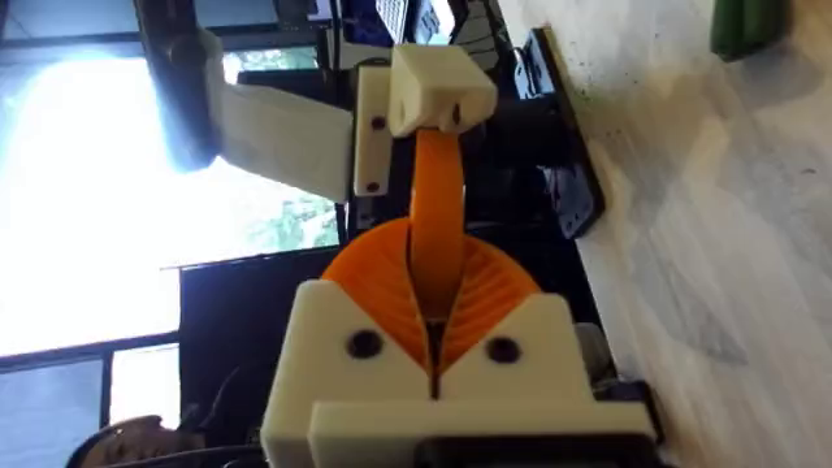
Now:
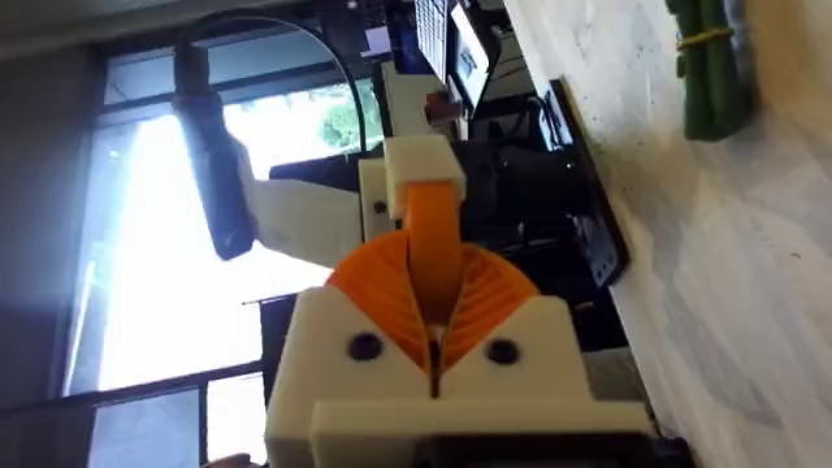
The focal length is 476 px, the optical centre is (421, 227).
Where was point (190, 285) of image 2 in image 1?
[99, 247]
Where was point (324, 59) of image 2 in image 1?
[267, 20]
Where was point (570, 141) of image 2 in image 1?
[550, 89]
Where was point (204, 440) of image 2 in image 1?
[106, 415]
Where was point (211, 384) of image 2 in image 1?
[117, 354]
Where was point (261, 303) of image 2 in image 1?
[182, 270]
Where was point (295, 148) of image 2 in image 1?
hidden
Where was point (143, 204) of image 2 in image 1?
[47, 155]
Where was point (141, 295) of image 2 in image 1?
[38, 255]
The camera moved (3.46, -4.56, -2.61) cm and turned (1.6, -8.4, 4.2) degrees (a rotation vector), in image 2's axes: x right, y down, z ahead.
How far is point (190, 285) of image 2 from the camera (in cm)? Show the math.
In image 1: (99, 247)
Lens distortion: small
Without the rotation = (99, 247) rotated by (-1.6, 8.4, -4.2) degrees = (194, 277)
Parallax in y = 277 − 285 = -8 px, too small to triangulate
Depth by eye ≈ 262.9 cm
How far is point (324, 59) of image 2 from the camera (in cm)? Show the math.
In image 1: (267, 20)
Lens distortion: small
Without the rotation = (267, 20) rotated by (-1.6, 8.4, -4.2) degrees = (329, 52)
Parallax in y = 52 − 59 = -7 px, too small to triangulate
Depth by eye ≈ 316.6 cm
